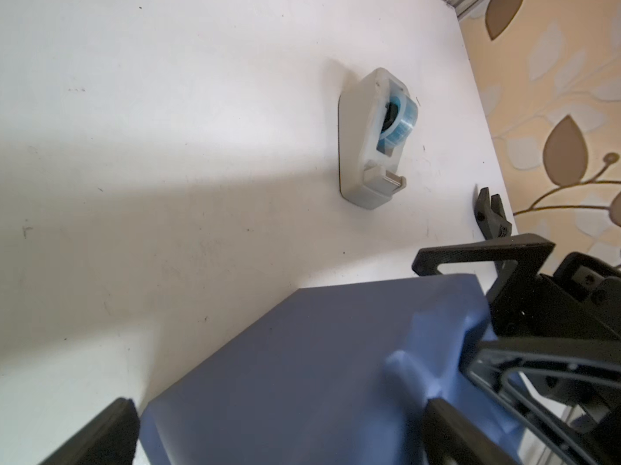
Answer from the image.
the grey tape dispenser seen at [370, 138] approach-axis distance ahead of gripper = 0.22 metres
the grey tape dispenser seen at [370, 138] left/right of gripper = right
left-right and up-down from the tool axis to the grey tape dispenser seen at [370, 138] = right 0.09 metres, up 0.05 metres
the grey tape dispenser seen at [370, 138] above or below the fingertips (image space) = above
